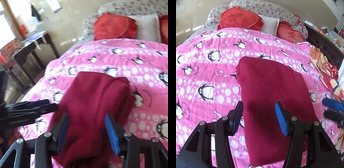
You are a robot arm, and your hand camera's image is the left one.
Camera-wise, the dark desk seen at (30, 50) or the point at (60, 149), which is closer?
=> point at (60, 149)
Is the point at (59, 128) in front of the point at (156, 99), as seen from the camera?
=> Yes
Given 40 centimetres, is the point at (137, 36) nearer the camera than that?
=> No
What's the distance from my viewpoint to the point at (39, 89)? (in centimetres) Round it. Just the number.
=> 46
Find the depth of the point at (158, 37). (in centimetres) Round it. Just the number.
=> 54
